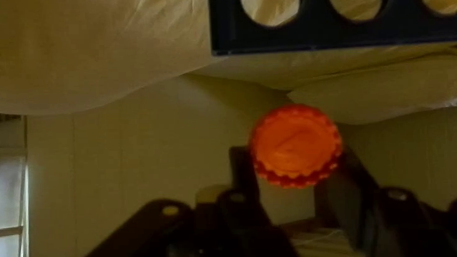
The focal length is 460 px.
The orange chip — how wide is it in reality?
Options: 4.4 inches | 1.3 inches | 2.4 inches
1.3 inches
